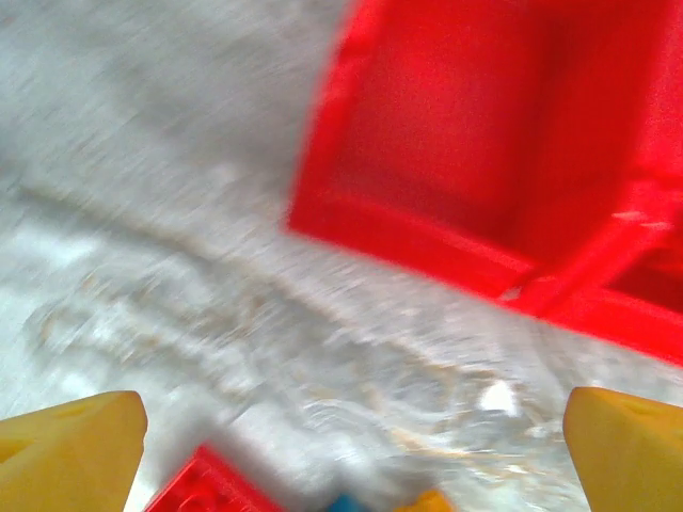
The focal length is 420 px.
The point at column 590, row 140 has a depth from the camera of one hundred seventy-six millimetres.
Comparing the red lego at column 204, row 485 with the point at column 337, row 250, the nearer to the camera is the red lego at column 204, row 485.
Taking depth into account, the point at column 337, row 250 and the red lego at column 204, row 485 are one hundred eighteen millimetres apart.
